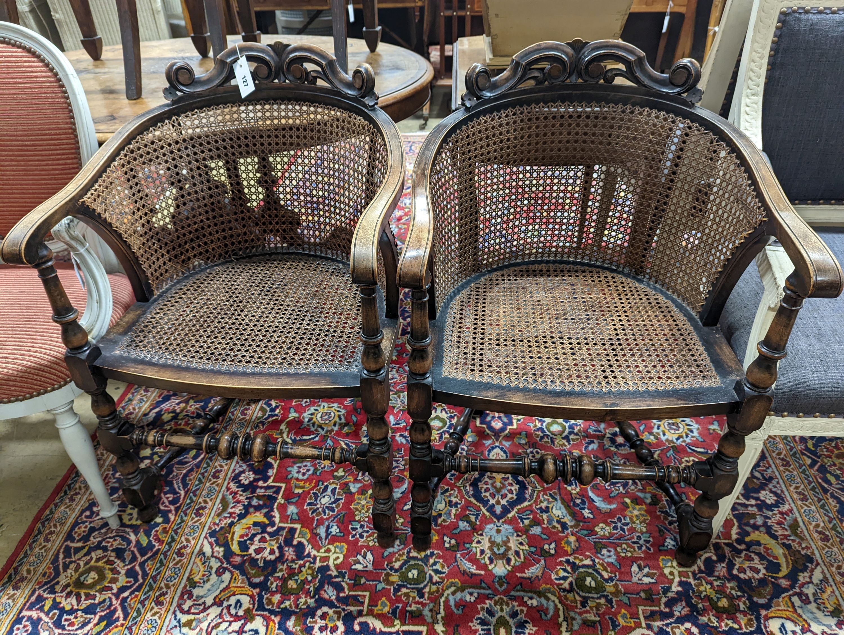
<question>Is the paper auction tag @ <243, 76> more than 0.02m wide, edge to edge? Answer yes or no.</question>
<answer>Yes</answer>
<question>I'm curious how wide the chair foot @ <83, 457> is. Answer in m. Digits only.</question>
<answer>0.04</answer>
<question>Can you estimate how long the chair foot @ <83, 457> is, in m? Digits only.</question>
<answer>0.25</answer>
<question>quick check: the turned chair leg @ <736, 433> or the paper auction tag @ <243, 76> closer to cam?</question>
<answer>turned chair leg</answer>
